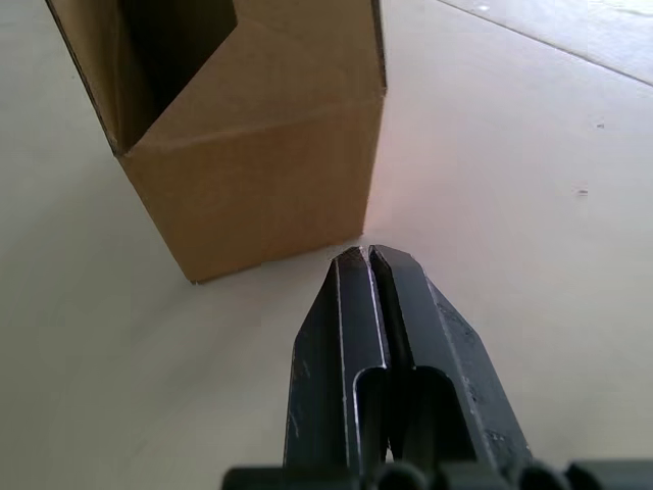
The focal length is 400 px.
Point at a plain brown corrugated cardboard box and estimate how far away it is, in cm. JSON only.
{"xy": [248, 163], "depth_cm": 9.7}
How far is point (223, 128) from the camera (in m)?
0.089
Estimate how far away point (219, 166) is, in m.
0.095
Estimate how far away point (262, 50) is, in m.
0.087
